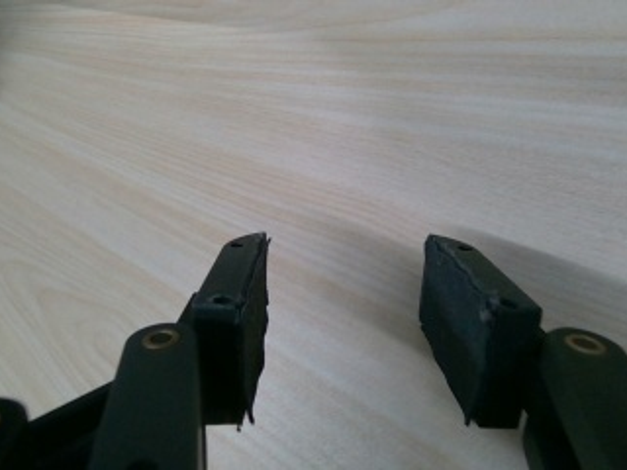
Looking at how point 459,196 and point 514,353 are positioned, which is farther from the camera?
point 459,196

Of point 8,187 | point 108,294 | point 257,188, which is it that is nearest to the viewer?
point 257,188

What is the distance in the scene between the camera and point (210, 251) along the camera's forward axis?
162 mm

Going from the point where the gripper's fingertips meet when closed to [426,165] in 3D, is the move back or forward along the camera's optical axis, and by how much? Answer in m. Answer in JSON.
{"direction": "forward", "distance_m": 0.019}

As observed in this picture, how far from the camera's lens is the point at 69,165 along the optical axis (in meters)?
0.222

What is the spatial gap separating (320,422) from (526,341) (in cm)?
7.6

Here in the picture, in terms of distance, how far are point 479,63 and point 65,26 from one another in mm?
261

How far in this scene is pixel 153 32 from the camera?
218 millimetres

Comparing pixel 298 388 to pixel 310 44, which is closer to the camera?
pixel 298 388

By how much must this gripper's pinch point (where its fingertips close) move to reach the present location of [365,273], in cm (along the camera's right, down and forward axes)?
(1.0, 0.5, 1.9)

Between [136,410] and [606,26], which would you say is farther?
[606,26]

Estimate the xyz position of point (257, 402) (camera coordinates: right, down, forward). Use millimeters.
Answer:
(-18, 54, 136)

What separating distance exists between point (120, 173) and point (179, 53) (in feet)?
0.211

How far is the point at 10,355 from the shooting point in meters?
0.200

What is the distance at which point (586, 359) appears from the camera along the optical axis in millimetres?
62

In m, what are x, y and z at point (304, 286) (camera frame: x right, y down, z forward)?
(-0.003, 0.017, 0.139)

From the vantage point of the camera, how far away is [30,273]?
0.212 meters

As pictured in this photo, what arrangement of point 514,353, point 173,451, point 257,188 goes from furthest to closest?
point 257,188 > point 514,353 > point 173,451

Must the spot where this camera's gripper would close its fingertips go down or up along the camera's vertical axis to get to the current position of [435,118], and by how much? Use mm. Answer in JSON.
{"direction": "up", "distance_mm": 43}

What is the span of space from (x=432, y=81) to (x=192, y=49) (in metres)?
0.120

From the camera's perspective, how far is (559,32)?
4.88 inches

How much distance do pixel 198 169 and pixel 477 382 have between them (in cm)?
13.9

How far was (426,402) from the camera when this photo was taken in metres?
0.114

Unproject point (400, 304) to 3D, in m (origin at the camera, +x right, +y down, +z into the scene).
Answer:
(0.025, 0.020, 0.124)

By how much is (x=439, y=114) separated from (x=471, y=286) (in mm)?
77

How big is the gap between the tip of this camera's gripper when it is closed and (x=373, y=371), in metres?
0.036

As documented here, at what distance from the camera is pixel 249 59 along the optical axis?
0.589 ft
